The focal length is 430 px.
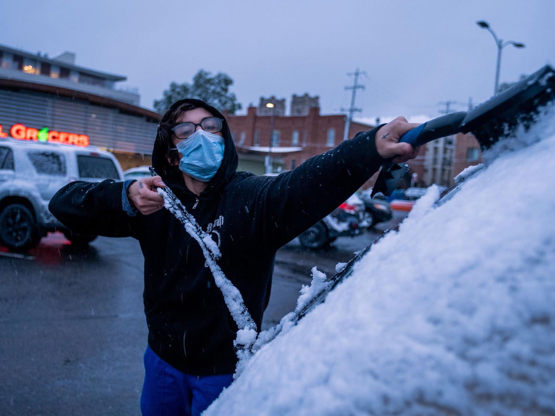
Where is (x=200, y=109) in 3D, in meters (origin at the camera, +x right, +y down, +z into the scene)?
(-0.39, -0.51, 2.21)

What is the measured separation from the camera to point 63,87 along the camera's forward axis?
2171 centimetres

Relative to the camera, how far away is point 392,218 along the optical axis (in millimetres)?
20520

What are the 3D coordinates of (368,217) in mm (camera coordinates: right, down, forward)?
(3521, 371, 16655)

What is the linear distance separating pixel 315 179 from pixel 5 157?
8305 mm

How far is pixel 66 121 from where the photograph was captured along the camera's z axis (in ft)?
76.9

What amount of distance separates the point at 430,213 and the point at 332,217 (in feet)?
30.3

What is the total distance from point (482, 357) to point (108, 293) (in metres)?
5.78

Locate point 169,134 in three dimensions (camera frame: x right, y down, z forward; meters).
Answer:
(-0.55, -0.38, 2.20)

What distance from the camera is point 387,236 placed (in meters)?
0.98

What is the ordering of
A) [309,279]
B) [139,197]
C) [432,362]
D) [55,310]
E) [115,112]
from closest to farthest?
[432,362] → [139,197] → [55,310] → [309,279] → [115,112]

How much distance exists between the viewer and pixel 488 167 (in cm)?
87

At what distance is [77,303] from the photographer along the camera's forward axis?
17.0ft

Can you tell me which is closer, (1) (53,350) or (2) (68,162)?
(1) (53,350)

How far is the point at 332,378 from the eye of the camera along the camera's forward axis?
69 cm

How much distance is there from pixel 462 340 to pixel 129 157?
2919 centimetres

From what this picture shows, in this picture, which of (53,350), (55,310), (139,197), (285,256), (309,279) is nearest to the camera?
(139,197)

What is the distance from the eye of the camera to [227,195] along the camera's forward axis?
1.86 meters

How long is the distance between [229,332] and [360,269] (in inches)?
37.0

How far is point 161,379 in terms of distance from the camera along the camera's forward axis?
5.97ft

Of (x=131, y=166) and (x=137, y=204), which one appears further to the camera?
(x=131, y=166)

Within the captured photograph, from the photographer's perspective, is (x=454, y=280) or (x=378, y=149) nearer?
(x=454, y=280)

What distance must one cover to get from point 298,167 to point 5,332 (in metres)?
4.02
